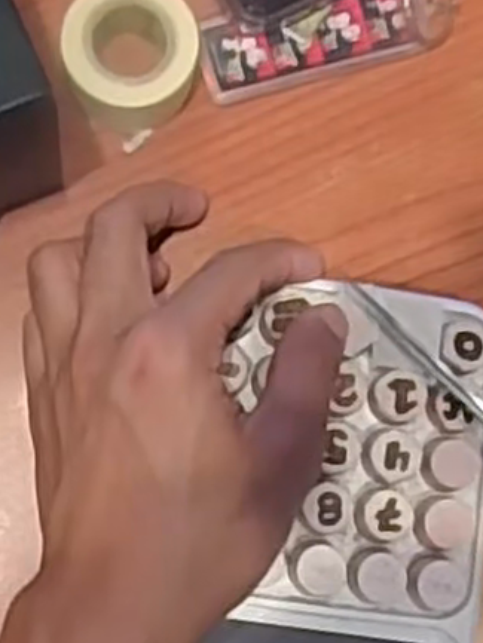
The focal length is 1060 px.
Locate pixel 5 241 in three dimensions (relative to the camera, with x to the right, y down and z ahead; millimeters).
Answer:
(-81, -27, 362)

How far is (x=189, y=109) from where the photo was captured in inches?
14.91

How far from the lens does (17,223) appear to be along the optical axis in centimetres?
36.4

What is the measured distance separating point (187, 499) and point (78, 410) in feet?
0.141

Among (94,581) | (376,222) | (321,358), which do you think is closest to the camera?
(94,581)

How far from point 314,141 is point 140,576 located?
17.4cm

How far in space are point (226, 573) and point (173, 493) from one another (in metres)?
0.028

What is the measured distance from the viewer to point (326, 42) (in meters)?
0.386

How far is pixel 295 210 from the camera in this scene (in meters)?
0.378

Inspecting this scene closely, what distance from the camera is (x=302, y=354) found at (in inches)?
12.61

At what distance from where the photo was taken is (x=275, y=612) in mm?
335

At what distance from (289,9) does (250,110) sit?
1.44 inches

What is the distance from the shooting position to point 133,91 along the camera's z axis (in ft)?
1.166

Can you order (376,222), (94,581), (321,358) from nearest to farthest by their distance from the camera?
1. (94,581)
2. (321,358)
3. (376,222)

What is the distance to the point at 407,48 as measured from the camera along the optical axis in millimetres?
391

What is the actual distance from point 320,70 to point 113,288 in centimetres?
12.4

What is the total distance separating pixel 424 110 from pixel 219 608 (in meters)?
0.197

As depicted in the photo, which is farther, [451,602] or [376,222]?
[376,222]

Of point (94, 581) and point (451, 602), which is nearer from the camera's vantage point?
point (94, 581)

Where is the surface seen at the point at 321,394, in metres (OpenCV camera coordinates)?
(0.023, 0.022, 0.315)

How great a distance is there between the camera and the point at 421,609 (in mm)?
341

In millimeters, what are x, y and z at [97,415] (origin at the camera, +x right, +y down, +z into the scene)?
(-40, 26, 294)
